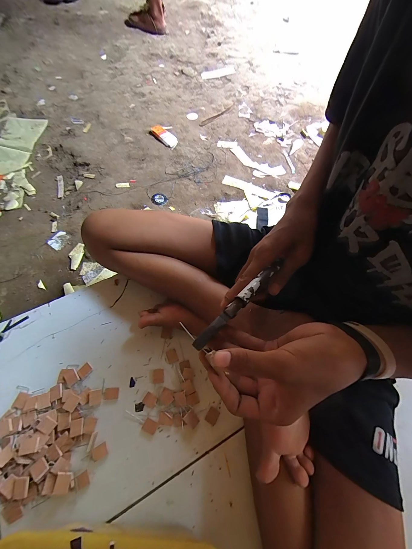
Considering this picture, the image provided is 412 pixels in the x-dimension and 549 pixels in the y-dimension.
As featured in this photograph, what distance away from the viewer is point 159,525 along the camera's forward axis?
1.091 ft

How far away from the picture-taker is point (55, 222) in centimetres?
74.1

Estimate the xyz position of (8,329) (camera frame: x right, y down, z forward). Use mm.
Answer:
(-404, 112, 452)

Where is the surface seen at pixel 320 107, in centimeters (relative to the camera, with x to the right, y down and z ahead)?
(51.3, -74.6, 98.9)

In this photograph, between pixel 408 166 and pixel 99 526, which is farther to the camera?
pixel 99 526

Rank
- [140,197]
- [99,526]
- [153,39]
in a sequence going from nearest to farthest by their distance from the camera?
[99,526], [140,197], [153,39]

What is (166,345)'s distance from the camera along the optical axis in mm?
451

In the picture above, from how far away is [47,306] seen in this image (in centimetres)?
47.9

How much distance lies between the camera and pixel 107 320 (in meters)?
0.469

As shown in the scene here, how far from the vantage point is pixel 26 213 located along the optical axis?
2.566 ft

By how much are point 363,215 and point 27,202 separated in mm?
1026

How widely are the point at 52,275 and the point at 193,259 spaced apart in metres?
0.465

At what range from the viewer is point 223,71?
3.662ft

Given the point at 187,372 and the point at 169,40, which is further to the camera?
the point at 169,40

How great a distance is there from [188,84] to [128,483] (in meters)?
1.462

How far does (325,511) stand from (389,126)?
458mm

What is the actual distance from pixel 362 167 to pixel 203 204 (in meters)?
0.560

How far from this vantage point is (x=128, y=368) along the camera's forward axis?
0.430m

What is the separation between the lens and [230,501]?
0.352 m

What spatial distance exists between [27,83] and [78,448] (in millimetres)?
1627

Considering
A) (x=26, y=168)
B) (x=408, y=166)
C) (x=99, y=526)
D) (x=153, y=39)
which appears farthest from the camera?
(x=153, y=39)

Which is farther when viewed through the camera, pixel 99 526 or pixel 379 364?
pixel 99 526

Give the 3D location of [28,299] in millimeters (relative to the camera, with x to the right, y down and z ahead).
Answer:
(-485, 67, 605)
